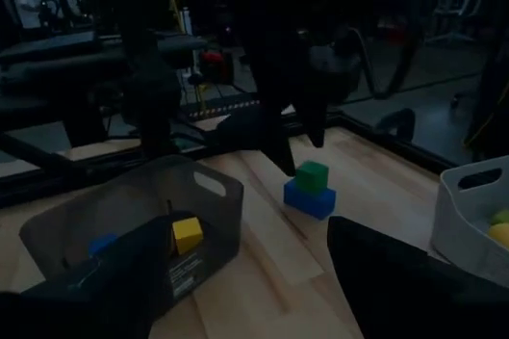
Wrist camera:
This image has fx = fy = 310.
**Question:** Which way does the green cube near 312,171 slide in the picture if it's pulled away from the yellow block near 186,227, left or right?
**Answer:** Right

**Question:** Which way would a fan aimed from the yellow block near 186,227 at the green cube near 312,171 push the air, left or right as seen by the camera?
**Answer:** Right

